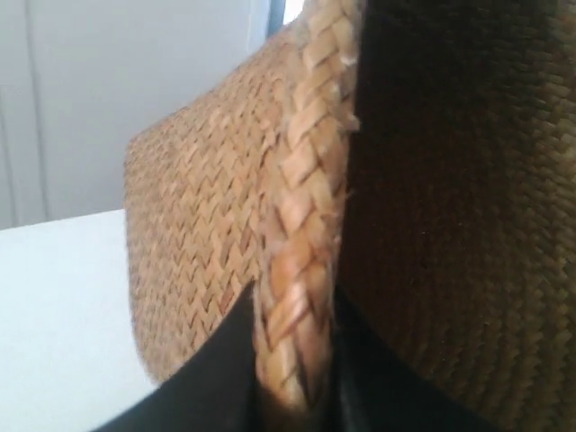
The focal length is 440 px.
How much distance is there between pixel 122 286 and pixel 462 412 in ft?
1.894

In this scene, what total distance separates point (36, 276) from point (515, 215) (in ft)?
1.857

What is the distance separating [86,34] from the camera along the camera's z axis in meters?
0.619

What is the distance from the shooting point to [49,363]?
463mm

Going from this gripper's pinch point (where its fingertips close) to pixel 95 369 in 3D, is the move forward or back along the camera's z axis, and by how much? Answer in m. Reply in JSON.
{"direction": "forward", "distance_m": 0.348}

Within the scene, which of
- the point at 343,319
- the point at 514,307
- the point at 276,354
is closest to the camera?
the point at 276,354

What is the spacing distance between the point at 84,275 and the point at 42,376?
6.35 inches

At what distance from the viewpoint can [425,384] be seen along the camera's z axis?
7.2cm

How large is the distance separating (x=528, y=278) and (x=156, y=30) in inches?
24.67

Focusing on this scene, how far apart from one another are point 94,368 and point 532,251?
1.432 ft

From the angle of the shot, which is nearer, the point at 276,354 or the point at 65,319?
the point at 276,354

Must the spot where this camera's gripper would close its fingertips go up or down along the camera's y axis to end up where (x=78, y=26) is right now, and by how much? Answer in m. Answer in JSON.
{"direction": "up", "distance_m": 0.262}

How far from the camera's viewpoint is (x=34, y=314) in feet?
1.693

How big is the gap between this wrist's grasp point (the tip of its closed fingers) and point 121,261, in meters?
0.564

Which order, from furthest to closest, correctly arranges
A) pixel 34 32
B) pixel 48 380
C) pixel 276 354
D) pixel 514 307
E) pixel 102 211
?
pixel 102 211 > pixel 34 32 > pixel 48 380 > pixel 514 307 > pixel 276 354

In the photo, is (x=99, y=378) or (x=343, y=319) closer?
(x=343, y=319)

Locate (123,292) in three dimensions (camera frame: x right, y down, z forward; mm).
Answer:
(-209, 124, 574)

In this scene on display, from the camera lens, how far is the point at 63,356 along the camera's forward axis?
47.3 cm

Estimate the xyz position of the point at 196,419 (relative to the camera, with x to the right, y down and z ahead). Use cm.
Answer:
(-1.2, 3.0, 6.1)

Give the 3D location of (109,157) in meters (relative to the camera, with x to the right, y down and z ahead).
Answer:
(-0.286, -0.063, 0.720)

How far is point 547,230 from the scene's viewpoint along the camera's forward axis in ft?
0.660

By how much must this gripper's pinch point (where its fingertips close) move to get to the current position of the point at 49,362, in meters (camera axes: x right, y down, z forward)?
(-0.247, 0.140, 0.345)

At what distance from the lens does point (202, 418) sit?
0.061 meters

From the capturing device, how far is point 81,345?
0.490 metres

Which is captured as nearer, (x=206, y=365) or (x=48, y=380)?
(x=206, y=365)

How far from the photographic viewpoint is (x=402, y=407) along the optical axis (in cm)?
6.5

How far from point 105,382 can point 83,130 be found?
38.5 centimetres
